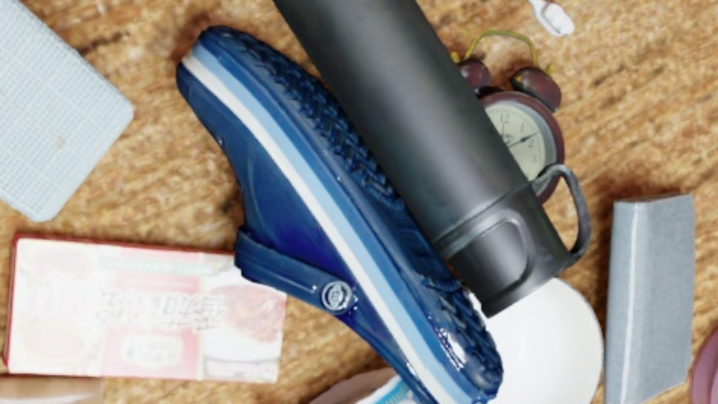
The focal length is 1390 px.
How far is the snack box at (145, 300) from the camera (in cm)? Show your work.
Edges: (10, 303), (283, 325)
Actual size ≈ 15.6 cm
Apparent size = sqrt((283 - 10)^2 + (325 - 303)^2) = 274 px
Depth = focal length * actual size / apparent size = 1390 * 15.6 / 274 = 79.1 cm
